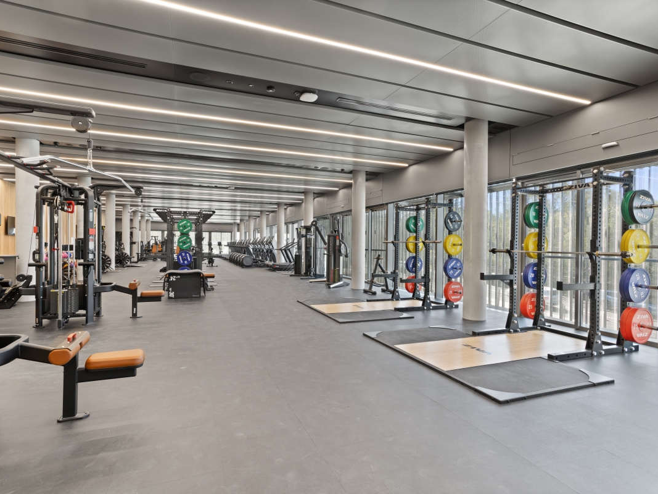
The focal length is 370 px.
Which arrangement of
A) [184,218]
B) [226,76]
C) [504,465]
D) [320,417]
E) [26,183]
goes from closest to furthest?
[504,465] → [320,417] → [226,76] → [26,183] → [184,218]

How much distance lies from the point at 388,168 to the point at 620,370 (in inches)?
291

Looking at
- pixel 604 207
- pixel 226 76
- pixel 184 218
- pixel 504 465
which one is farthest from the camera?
pixel 184 218

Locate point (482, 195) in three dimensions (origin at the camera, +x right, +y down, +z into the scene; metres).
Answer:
(2.66, -0.89, 6.39)

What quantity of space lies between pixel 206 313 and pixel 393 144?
506 cm

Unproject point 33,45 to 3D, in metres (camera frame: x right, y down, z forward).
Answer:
(-3.17, -2.16, 3.90)

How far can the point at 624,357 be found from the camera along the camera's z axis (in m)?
4.33

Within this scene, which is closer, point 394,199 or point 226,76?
point 226,76

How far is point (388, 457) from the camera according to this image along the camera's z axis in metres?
2.24

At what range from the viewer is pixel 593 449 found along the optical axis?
2.35 metres

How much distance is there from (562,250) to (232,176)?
29.6 feet

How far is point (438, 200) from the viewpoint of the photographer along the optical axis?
354 inches

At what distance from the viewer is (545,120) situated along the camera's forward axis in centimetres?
608

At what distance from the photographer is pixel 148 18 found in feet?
11.3

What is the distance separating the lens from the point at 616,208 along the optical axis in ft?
18.6

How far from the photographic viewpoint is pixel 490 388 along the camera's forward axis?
3.30 m

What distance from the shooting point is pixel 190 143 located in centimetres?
778

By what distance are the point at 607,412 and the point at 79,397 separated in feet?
14.0

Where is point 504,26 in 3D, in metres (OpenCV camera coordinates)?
(1.69, -2.13, 3.56)

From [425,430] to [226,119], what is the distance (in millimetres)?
5608

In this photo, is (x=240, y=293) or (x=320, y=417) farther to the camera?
(x=240, y=293)

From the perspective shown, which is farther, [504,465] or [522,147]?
[522,147]

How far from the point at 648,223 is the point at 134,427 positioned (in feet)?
21.7
